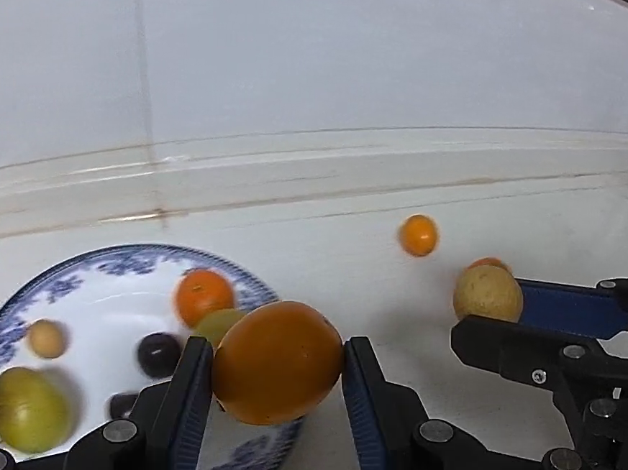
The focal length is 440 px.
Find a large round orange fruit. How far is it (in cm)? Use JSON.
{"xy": [277, 361], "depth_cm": 10.9}
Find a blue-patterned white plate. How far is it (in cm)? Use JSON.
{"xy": [108, 266], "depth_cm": 31.8}
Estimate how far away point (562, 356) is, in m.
0.104
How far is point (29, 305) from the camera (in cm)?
28.0
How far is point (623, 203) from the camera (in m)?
0.464
